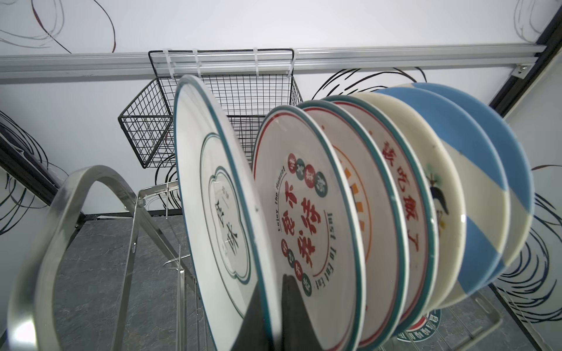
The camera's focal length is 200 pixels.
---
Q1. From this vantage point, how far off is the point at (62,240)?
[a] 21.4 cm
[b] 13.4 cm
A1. [b] 13.4 cm

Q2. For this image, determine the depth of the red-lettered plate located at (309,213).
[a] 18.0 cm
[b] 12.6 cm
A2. [b] 12.6 cm

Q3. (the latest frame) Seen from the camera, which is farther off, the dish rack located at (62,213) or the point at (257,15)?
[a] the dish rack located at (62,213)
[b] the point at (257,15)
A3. [b] the point at (257,15)

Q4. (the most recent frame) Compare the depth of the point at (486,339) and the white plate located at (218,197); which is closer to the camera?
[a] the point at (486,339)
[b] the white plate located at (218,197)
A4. [b] the white plate located at (218,197)

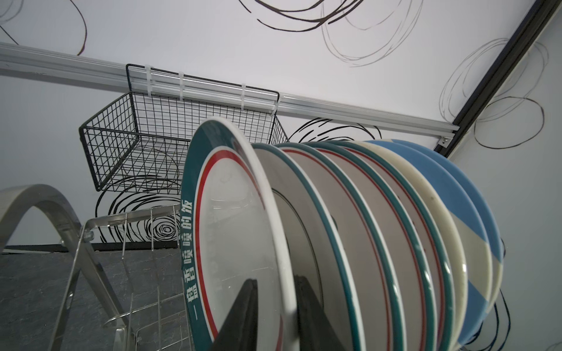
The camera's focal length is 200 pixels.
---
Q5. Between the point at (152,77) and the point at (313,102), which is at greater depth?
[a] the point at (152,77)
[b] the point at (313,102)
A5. [b] the point at (313,102)

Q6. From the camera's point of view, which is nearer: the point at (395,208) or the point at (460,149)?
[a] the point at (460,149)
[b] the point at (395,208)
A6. [b] the point at (395,208)

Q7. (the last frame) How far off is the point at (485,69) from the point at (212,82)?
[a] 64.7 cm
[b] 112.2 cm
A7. [a] 64.7 cm

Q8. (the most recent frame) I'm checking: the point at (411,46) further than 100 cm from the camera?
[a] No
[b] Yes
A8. [a] No

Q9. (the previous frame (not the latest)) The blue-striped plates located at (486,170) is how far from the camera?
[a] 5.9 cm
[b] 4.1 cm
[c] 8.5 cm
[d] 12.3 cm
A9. [d] 12.3 cm

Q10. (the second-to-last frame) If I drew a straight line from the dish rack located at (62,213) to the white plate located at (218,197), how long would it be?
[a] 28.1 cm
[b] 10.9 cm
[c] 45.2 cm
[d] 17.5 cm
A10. [b] 10.9 cm

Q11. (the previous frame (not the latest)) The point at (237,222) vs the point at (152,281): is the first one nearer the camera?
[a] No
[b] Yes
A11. [b] Yes

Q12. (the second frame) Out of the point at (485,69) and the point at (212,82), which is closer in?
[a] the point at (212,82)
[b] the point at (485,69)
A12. [a] the point at (212,82)

